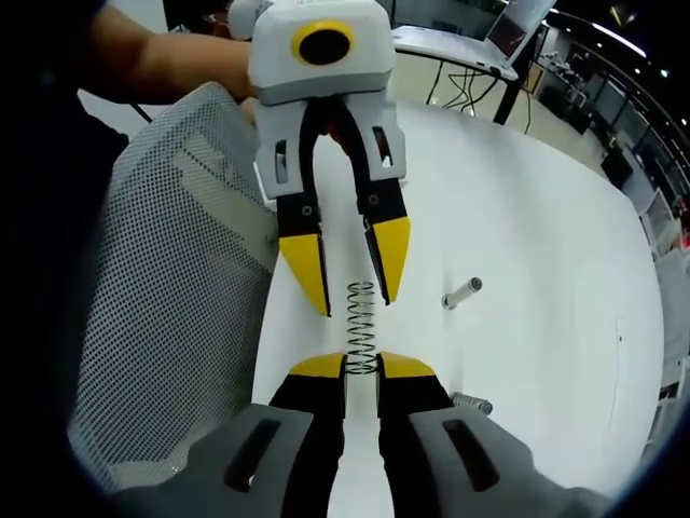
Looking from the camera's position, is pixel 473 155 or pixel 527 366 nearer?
pixel 527 366

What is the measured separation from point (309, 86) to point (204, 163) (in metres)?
0.141

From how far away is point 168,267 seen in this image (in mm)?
144

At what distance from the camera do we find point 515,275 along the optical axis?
0.738 ft

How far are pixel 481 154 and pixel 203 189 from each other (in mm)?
406

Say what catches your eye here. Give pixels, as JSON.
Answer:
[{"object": "grey mesh chair", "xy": [183, 269]}]

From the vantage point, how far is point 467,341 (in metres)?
0.194

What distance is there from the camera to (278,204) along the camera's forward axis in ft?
0.371

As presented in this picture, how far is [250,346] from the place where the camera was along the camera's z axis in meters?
0.226

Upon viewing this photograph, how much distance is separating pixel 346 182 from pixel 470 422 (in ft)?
0.902

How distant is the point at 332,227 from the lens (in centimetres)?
24.9

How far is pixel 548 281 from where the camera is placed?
0.728ft

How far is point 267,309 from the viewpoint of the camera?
0.207 metres

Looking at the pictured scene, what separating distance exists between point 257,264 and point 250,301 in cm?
4.3

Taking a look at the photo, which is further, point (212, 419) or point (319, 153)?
point (319, 153)

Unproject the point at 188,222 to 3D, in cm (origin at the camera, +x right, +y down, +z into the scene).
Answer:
(-14.8, -3.0, 16.3)

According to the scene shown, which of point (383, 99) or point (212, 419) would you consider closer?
point (383, 99)

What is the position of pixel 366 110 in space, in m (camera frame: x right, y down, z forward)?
(0.007, -0.083, 0.111)
